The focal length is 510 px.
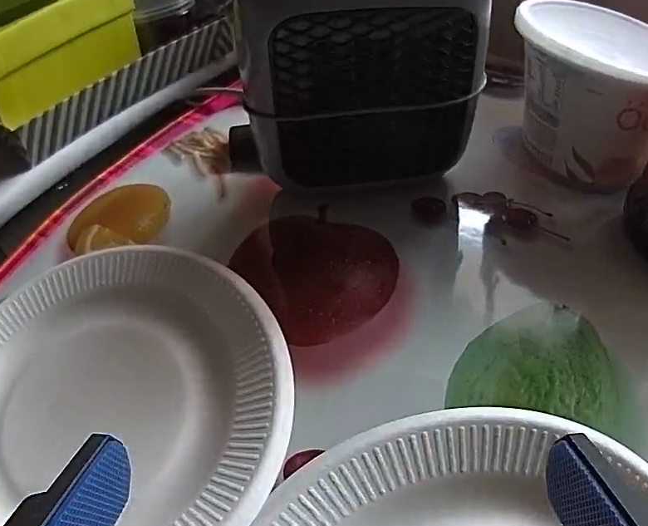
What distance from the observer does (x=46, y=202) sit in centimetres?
37.7

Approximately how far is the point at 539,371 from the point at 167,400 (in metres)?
0.157

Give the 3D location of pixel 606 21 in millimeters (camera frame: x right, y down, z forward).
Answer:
(175, -155, 260)

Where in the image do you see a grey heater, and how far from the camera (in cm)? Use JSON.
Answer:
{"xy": [365, 59], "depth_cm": 21.3}

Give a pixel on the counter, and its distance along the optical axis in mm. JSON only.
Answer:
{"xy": [486, 259], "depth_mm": 245}

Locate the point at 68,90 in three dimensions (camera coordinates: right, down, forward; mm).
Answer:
(-220, -151, 385)

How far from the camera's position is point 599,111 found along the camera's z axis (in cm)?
24.0

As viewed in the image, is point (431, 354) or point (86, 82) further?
point (86, 82)

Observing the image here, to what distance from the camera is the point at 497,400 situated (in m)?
0.192

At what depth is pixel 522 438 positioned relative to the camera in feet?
0.512

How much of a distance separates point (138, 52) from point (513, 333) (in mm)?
400

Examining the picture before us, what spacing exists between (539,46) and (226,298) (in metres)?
0.206

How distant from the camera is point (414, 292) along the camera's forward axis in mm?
234

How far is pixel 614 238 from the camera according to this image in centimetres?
25.0

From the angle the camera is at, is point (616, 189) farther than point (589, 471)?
Yes

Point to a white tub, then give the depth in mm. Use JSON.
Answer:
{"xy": [585, 93], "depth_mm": 237}

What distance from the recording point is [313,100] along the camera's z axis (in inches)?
8.92

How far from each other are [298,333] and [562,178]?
190 mm

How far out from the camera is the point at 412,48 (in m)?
0.211

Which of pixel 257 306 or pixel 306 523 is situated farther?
pixel 257 306
